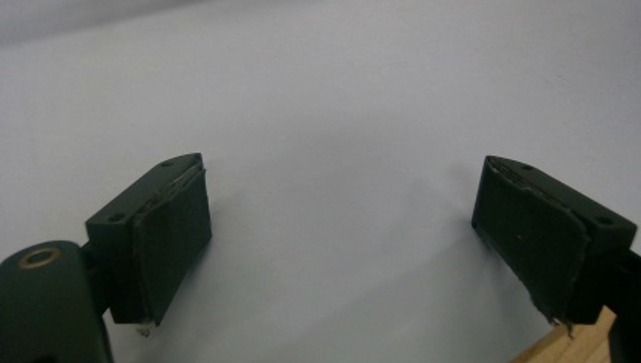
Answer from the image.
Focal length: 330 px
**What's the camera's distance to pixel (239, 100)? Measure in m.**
0.133 m

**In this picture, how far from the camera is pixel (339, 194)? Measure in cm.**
11.0 cm

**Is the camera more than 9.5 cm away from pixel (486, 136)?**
Yes

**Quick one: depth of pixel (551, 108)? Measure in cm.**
13.5 cm

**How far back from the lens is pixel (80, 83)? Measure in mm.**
136 mm

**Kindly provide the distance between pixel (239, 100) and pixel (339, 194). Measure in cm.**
5.9 cm

